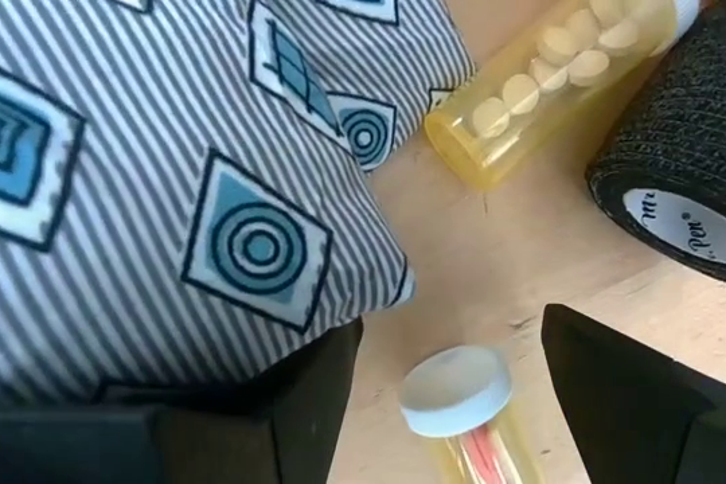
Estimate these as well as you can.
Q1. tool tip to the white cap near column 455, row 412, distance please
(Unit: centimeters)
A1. 2.2 centimeters.

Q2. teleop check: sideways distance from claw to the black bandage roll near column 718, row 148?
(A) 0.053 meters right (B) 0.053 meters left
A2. A

